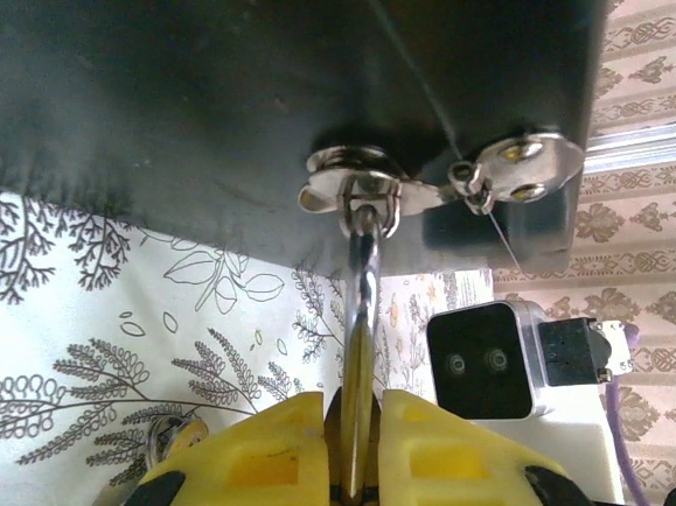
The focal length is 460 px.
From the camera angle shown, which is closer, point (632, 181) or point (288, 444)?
point (288, 444)

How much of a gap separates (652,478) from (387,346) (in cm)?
53.9

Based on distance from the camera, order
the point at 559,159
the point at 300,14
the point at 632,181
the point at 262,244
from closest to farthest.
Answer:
the point at 300,14 → the point at 559,159 → the point at 262,244 → the point at 632,181

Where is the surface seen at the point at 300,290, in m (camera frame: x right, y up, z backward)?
(-0.013, -0.013, -0.158)

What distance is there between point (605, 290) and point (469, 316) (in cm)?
60.5

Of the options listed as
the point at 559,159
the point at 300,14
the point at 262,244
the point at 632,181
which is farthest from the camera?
the point at 632,181

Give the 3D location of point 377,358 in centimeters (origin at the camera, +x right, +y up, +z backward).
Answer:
(1.9, -5.1, -21.9)

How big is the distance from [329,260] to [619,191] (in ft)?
2.373

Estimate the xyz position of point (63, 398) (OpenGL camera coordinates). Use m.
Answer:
(-0.048, -0.026, -0.080)

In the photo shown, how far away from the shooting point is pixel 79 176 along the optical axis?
7.2 cm

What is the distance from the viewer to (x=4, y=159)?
64mm

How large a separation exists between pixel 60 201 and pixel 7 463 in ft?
0.141

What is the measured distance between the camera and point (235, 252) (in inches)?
4.95

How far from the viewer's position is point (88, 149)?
0.211 ft

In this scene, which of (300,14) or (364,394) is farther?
(364,394)

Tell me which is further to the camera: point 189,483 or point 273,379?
point 273,379

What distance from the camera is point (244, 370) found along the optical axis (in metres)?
0.127

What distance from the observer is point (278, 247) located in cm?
12.5

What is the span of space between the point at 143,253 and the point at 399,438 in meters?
0.066

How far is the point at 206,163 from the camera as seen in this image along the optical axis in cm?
7.0

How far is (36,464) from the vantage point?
2.97 inches

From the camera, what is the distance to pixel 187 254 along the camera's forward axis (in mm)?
111

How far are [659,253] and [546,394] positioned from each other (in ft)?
2.087
